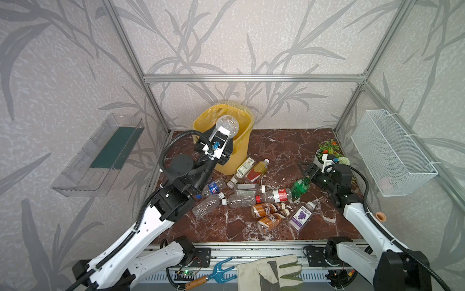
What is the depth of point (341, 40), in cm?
84.2
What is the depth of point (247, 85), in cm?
101.9
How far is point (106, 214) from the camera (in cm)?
73.5
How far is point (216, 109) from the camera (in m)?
0.944
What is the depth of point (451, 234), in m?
0.588
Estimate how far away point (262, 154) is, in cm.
109.9
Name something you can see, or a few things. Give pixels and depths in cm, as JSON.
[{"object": "white green work glove", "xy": [274, 272], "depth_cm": 70.6}, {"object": "white wire mesh basket", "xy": [399, 164], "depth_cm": 63.3}, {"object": "green circuit board", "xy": [189, 274], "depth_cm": 71.7}]
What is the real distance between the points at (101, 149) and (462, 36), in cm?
130.6
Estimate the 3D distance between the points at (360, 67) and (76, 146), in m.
1.289
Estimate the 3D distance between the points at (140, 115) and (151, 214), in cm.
73.1
